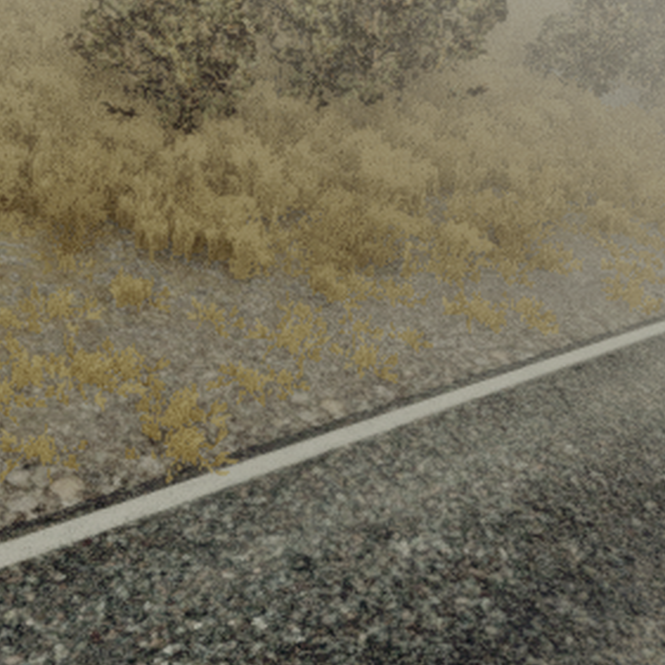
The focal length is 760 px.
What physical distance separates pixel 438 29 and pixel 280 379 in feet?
29.3

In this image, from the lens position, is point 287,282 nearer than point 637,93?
Yes

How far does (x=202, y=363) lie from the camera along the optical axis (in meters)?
6.17

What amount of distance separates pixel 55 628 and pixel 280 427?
8.18ft

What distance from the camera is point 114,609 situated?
12.5ft

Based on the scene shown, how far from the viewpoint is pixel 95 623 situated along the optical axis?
12.2ft

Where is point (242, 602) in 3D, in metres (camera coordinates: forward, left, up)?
(4.10, 0.52, -1.54)

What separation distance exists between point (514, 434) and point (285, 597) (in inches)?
115

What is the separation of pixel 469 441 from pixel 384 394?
87 centimetres

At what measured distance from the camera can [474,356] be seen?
301 inches

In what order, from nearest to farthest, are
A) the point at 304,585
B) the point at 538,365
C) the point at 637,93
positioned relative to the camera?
the point at 304,585, the point at 538,365, the point at 637,93

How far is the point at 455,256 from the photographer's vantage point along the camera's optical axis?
29.3 ft

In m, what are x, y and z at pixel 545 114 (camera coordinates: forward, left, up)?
(16.87, -4.37, 4.41)

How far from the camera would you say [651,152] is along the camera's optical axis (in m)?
16.0

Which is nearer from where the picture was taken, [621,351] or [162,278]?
[162,278]

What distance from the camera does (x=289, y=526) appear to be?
4733 mm

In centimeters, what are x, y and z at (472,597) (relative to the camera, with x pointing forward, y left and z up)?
(468, -87, -169)

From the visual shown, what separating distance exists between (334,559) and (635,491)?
295cm

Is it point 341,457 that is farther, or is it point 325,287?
point 325,287

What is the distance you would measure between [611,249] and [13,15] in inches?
363

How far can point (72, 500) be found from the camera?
4523 mm

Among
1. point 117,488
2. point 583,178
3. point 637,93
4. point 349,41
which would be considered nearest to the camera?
point 117,488

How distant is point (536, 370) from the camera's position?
7542 millimetres
